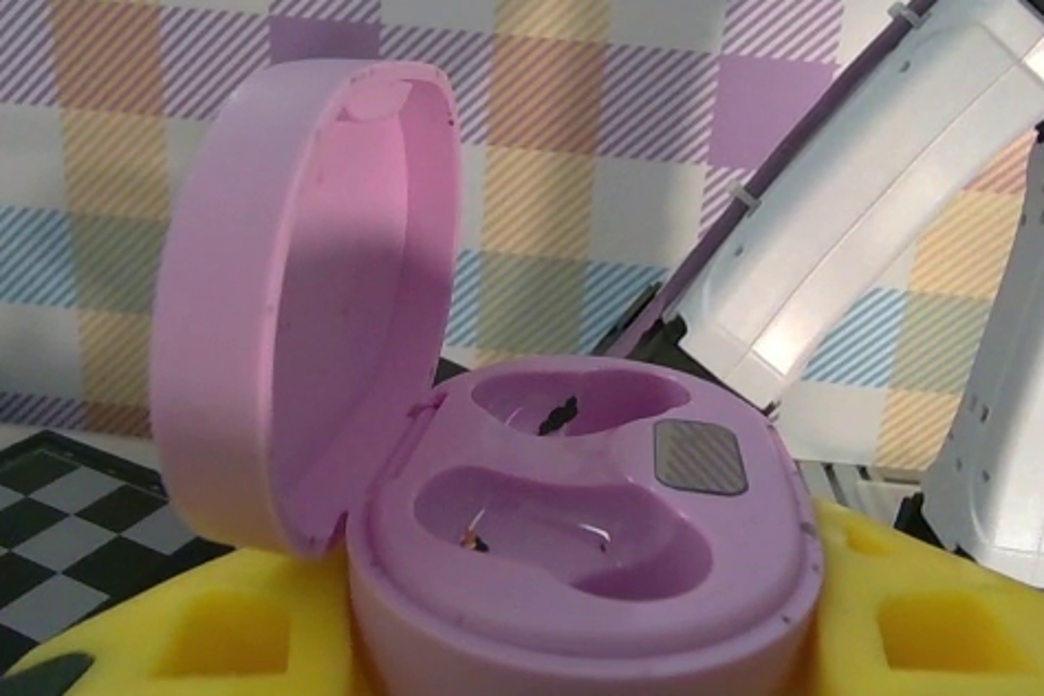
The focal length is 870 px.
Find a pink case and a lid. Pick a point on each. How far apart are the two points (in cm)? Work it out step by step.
Pink case: pixel (501, 551), depth ≈ 6.8 cm
Lid: pixel (307, 274), depth ≈ 7.7 cm
Gap across the image ≈ 2.8 cm
Depth gap = 7.7 - 6.8 = 0.9 cm
Total distance = √(gap across the image² + depth gap²) = √(2.8² + 0.9²) = 2.9 cm
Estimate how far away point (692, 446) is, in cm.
8.2
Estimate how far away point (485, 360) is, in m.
0.745
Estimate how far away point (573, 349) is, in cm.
73.9
